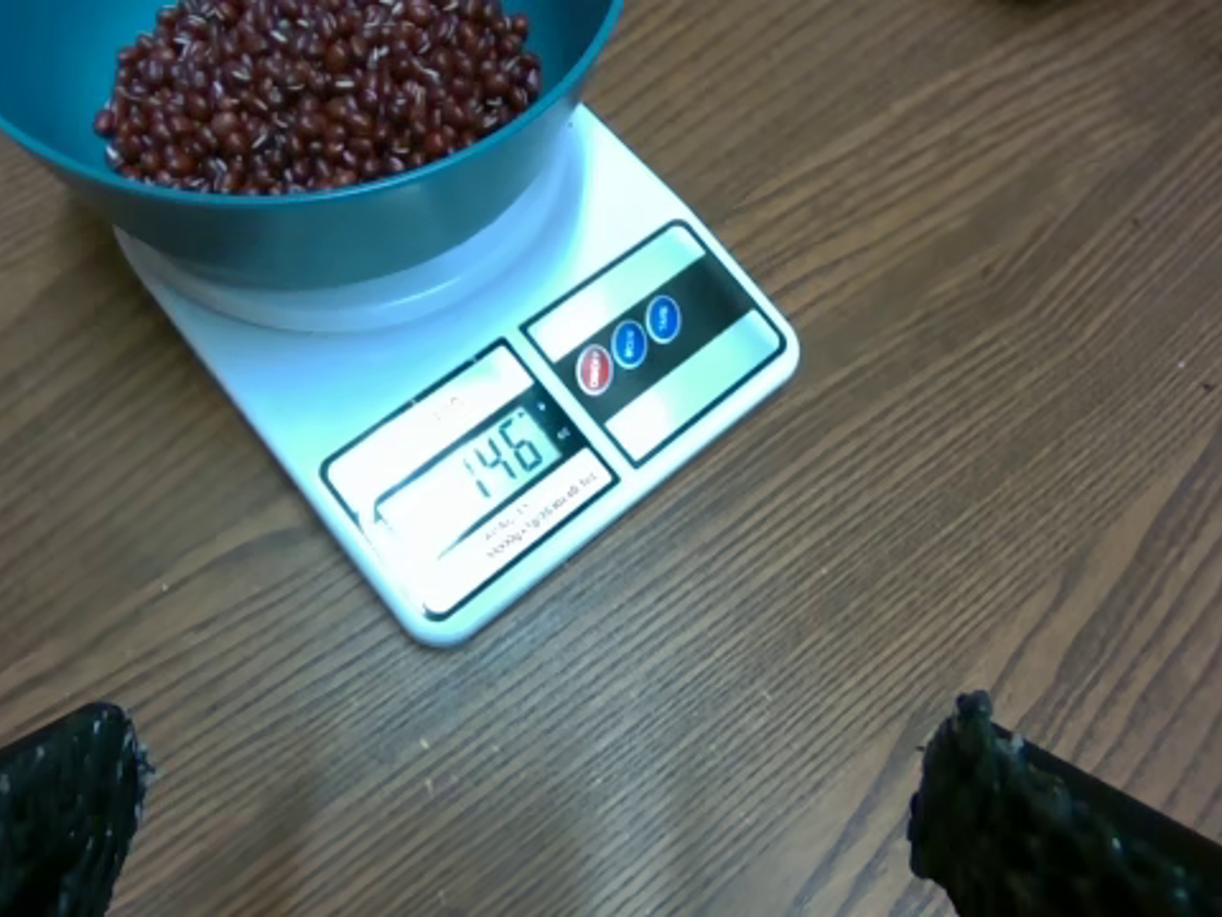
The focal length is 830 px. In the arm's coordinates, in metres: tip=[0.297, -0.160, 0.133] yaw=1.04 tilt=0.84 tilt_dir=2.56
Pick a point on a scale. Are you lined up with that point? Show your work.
Scale: at (477, 396)
Going straight down, the gripper lands at: (511, 777)
Gap right in the image ≈ -0.012 m
Gap up in the image ≈ 0.104 m
Image right, in the arm's axes = (cos(yaw), sin(yaw)) = (cos(1.04), sin(1.04)) = (0.506, 0.862)
Image up, in the arm's axes = (-sin(yaw), cos(yaw)) = (-0.862, 0.506)
Move = gap right · image right + gap up · image up = -0.012 · (0.506, 0.862) + 0.104 · (-0.862, 0.506) = (-0.096, 0.042) m
Target = tip + move = (0.297, -0.160) + (-0.096, 0.042) = (0.201, -0.118) m
Distance to move = √((-0.096)² + 0.042²) = 0.105 m
Lined up (within 0.02 m)? 0.105 ≥ 0.02, so no
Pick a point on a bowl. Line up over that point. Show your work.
Bowl: at (24, 52)
Going straight down, the gripper lands at: (511, 777)
Gap right in the image ≈ -0.130 m
Gap up in the image ≈ 0.168 m
Image right, in the arm's axes = (cos(yaw), sin(yaw)) = (cos(1.04), sin(1.04)) = (0.506, 0.862)
Image up, in the arm's axes = (-sin(yaw), cos(yaw)) = (-0.862, 0.506)
Move = gap right · image right + gap up · image up = -0.130 · (0.506, 0.862) + 0.168 · (-0.862, 0.506) = (-0.211, -0.027) m
Target = tip + move = (0.297, -0.160) + (-0.211, -0.027) = (0.086, -0.187) m
Distance to move = √((-0.211)² + (-0.027)²) = 0.213 m
Lined up before the move (within 0.02 m)? 0.213 ≥ 0.02, so no
